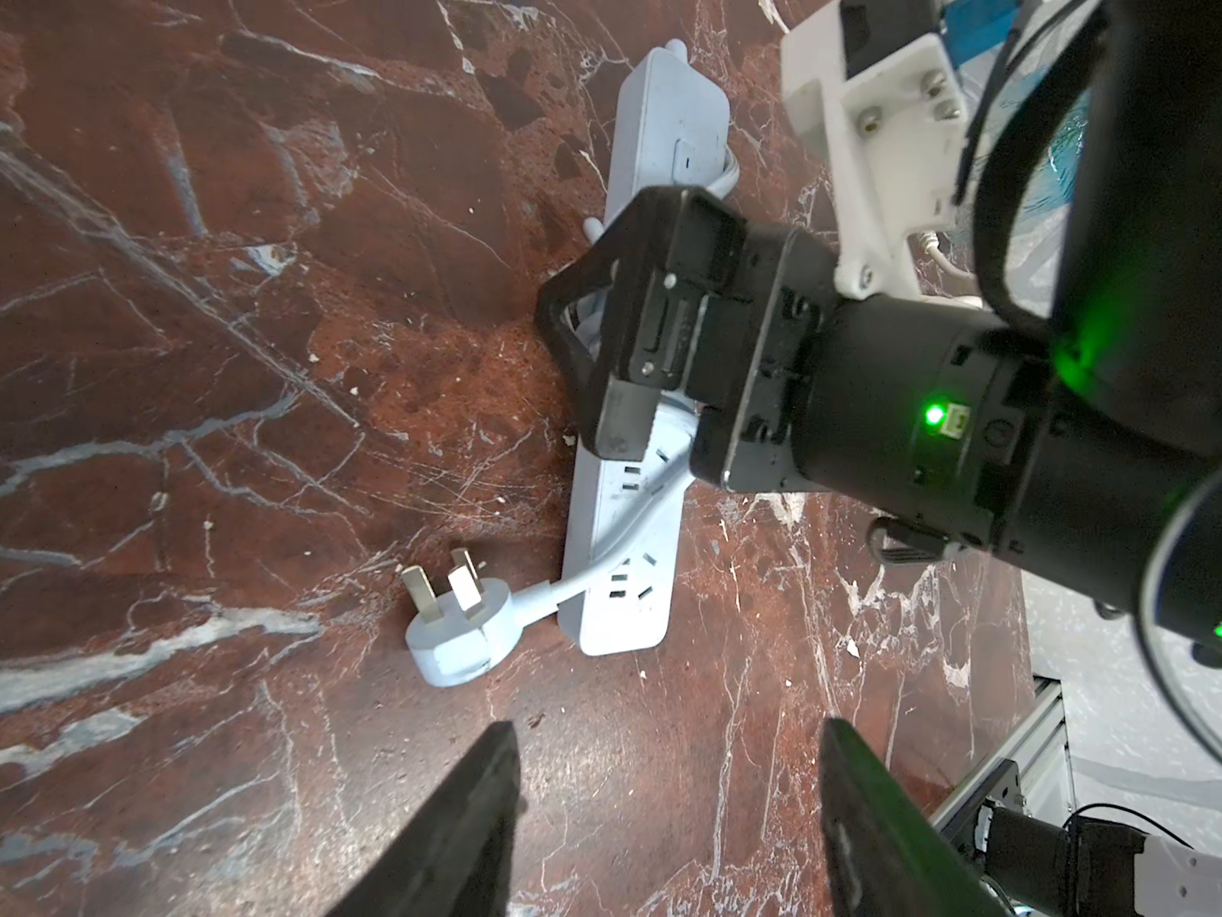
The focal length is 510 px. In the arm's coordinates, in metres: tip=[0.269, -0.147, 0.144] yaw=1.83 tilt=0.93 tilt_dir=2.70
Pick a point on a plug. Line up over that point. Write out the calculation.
Plug: at (460, 629)
Spot straight below the gripper: (460, 662)
Error right in the picture ≈ 0.000 m
Error up in the picture ≈ 0.010 m
Picture right, in the arm's axes = (cos(yaw), sin(yaw)) = (cos(1.83), sin(1.83)) = (-0.256, 0.967)
Picture up, in the arm's axes = (-sin(yaw), cos(yaw)) = (-0.967, -0.256)
Move = error right * picture right + error up * picture up = 0.000 * (-0.256, 0.967) + 0.010 * (-0.967, -0.256) = (-0.010, -0.003) m
Target = tip + move = (0.269, -0.147) + (-0.010, -0.003) = (0.259, -0.150) m
Length of the move = sqrt((-0.010)^2 + (-0.003)^2) = 0.010 m
Lined up before moving (within 0.02 m)? 0.010 < 0.02, so yes
